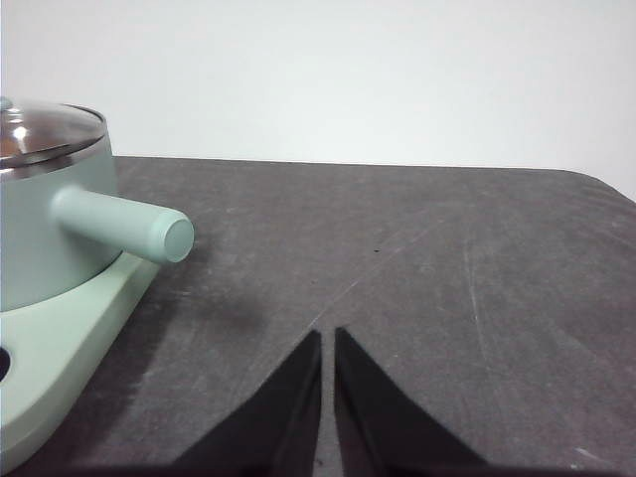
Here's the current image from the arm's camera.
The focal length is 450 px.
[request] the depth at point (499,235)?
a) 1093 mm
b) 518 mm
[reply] b)
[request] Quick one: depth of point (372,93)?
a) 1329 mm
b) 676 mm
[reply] b)
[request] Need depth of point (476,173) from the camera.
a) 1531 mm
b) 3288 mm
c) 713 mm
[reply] c)
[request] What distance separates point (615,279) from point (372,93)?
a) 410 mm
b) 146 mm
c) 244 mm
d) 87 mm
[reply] a)
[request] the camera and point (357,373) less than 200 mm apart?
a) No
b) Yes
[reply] b)
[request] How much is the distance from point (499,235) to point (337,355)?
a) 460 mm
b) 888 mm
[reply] a)
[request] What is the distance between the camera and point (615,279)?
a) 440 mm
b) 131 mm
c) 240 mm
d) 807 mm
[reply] a)
